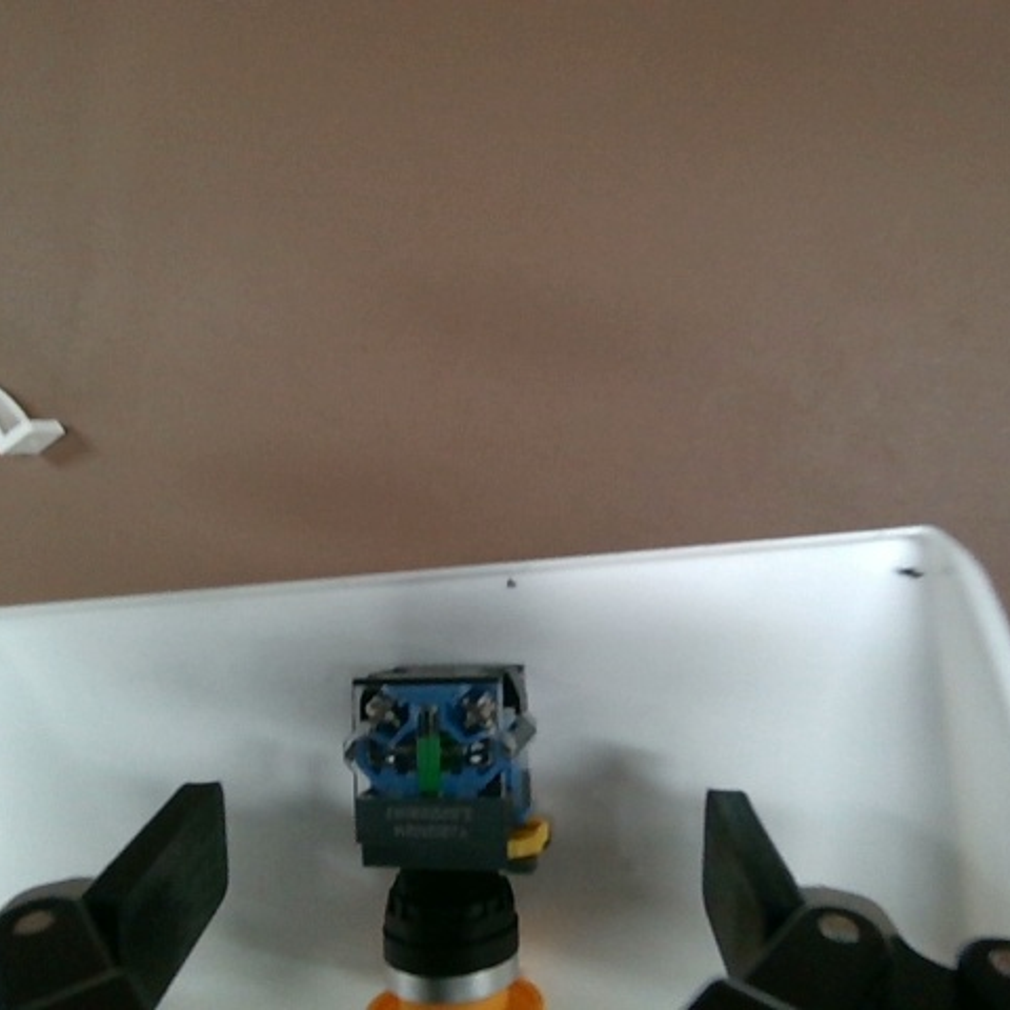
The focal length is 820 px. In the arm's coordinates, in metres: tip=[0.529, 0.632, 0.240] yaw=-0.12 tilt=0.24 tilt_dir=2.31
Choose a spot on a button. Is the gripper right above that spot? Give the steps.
Button: pixel (442, 813)
Going straight down, the gripper lands at: (478, 795)
Error right in the image ≈ -0.008 m
Error up in the image ≈ -0.004 m
Image right, in the arm's axes = (cos(yaw), sin(yaw)) = (cos(-0.12), sin(-0.12)) = (0.993, -0.120)
Image up, in the arm's axes = (-sin(yaw), cos(yaw)) = (0.120, 0.993)
Move = error right × image right + error up × image up = -0.008 × (0.993, -0.120) + (-0.004) × (0.120, 0.993) = (-0.008, -0.003) m
Target = tip + move = (0.529, 0.632) + (-0.008, -0.003) = (0.521, 0.629) m
Length of the move = √((-0.008)² + (-0.003)²) = 0.009 m
Lined up (within 0.02 m)? 0.009 < 0.02, so yes
